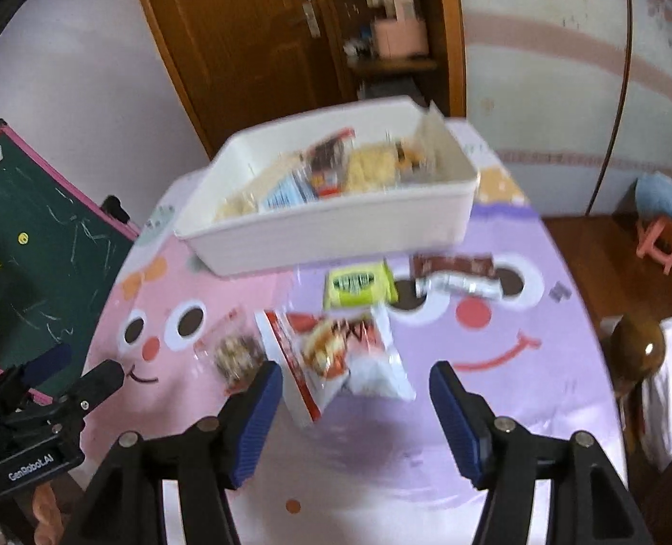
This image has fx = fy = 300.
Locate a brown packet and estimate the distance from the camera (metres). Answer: (455, 275), 0.247 metres
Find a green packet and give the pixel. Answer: (359, 286)
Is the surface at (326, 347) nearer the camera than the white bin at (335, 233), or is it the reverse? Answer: surface at (326, 347)
